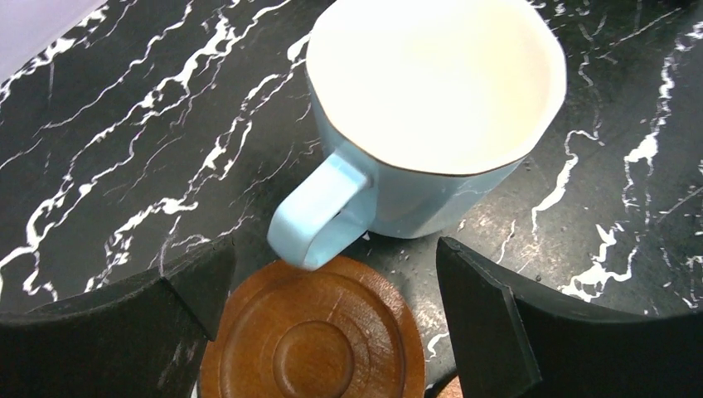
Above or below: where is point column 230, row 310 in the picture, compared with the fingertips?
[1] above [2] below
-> 2
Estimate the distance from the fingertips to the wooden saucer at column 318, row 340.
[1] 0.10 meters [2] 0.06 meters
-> 2
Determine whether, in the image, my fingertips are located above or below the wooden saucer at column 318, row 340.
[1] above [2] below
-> 1
